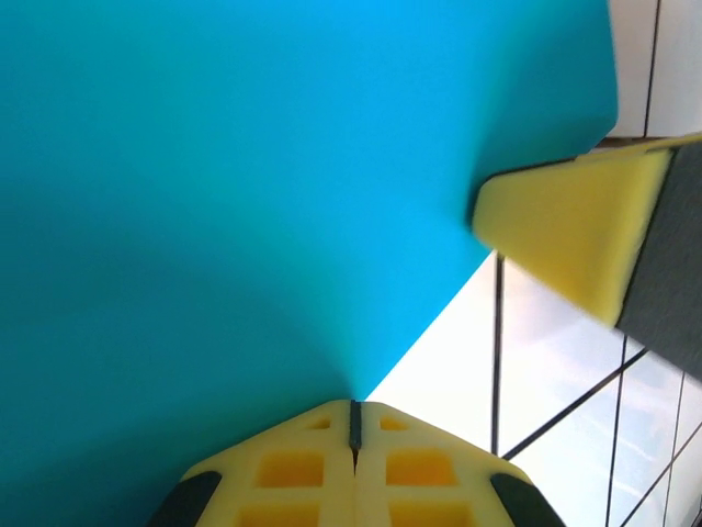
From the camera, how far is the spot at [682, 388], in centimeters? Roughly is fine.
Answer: 27 cm.
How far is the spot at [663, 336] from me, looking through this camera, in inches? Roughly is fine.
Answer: I'd say 3 in.
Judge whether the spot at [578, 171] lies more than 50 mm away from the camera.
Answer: Yep
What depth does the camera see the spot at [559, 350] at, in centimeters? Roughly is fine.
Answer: 16 cm or so.
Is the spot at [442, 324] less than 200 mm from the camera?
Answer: Yep
